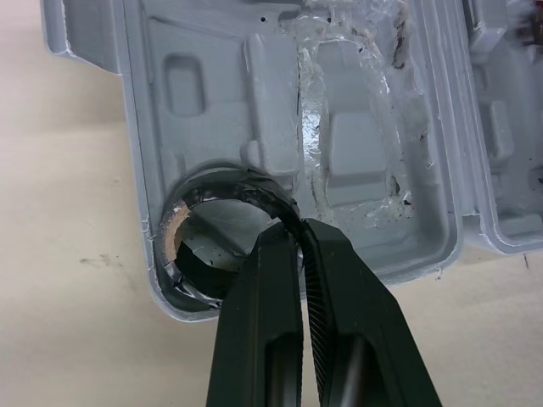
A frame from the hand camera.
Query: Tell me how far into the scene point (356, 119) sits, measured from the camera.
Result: Around 140 millimetres
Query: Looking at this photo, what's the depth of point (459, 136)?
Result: Around 136 millimetres
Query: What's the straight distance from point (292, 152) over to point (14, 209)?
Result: Around 105 millimetres
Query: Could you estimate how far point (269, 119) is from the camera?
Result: Around 124 millimetres
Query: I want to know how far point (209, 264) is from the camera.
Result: Around 116 millimetres
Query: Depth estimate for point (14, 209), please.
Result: Around 123 millimetres
